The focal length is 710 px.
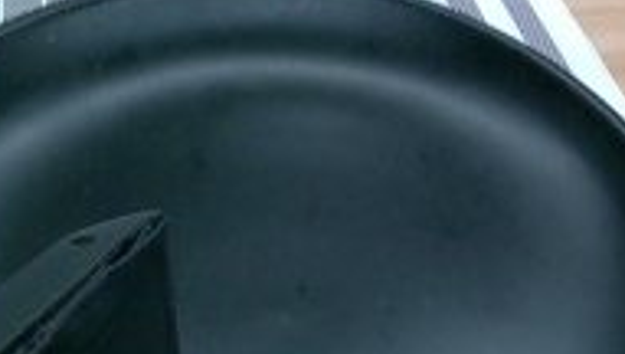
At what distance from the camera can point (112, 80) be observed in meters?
0.21

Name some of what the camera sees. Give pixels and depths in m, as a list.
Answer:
- plate [400, 299]: 0.180 m

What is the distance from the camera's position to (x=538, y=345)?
0.563 ft

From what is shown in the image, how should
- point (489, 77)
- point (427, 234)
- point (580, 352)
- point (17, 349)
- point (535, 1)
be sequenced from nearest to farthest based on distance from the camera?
point (17, 349) < point (580, 352) < point (427, 234) < point (489, 77) < point (535, 1)

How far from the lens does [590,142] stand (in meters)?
0.20

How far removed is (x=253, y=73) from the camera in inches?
8.60

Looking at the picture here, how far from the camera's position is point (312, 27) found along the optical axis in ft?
0.73

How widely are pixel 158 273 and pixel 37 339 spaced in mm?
20

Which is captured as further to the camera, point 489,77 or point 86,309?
point 489,77

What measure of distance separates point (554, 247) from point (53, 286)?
146mm

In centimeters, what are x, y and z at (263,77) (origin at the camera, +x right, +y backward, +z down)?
(-1.4, -21.9, -3.0)

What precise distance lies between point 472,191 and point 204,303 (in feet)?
0.26

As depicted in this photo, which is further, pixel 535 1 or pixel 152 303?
pixel 535 1

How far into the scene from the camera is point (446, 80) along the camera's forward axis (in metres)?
0.22

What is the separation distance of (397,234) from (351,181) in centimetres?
2.1

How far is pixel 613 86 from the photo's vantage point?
0.24 meters

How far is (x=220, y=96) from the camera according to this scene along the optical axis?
214 millimetres

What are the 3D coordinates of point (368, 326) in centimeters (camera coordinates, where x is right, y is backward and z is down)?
(1.4, -17.6, 3.7)
